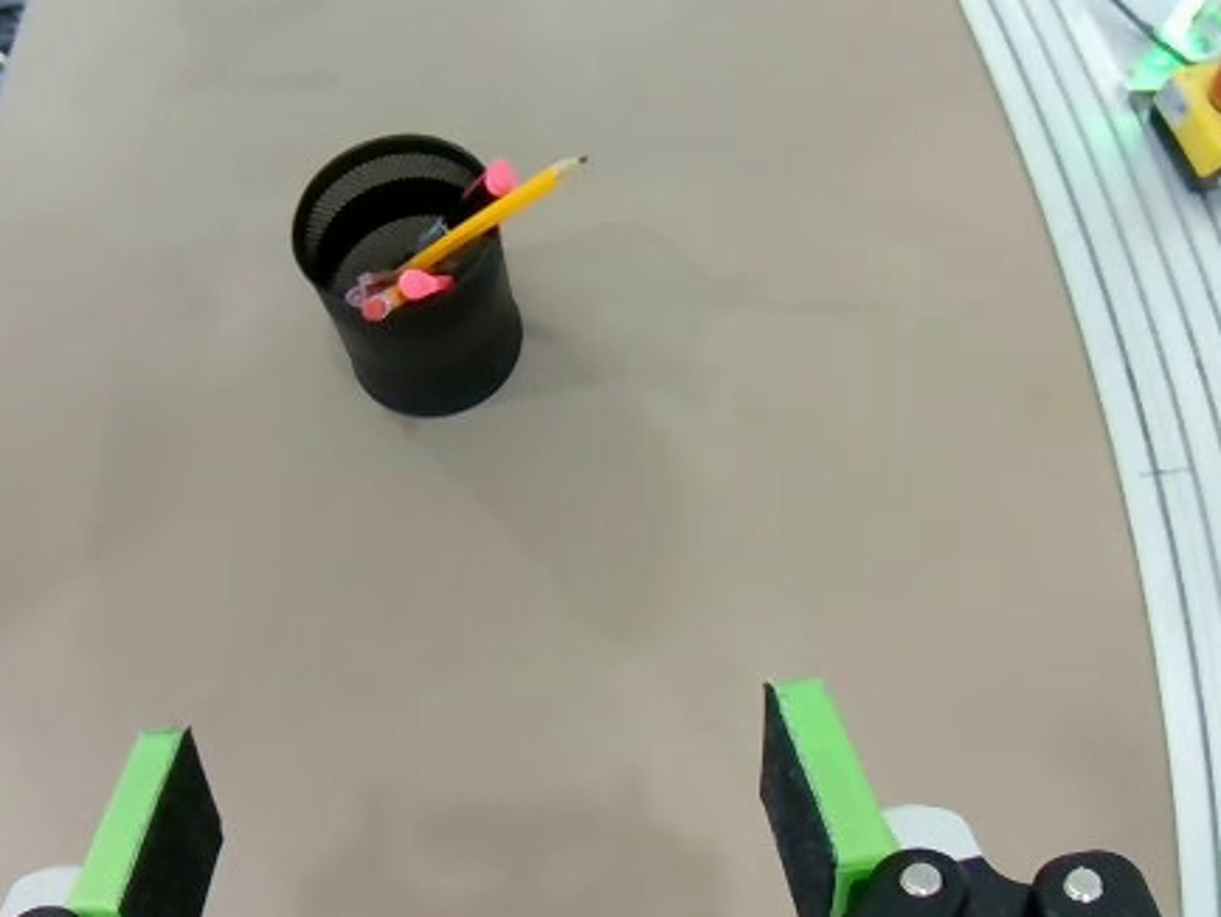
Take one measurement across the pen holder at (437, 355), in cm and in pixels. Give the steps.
Actual size ≈ 12.4 cm
Opposite edges: (371, 140), (438, 414)
Apparent size = √((438 - 371)² + (414 - 140)²) = 282 px
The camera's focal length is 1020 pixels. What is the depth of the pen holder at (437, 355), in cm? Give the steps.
Distance = focal length × actual size / apparent size = 1020 × 12.4 / 282 = 44.9 cm
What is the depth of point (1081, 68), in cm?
64.4
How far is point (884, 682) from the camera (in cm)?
39.2
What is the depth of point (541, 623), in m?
0.422
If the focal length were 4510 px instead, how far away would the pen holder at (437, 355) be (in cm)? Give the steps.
Distance = focal length × actual size / apparent size = 4510 × 12.4 / 282 = 198.3 cm
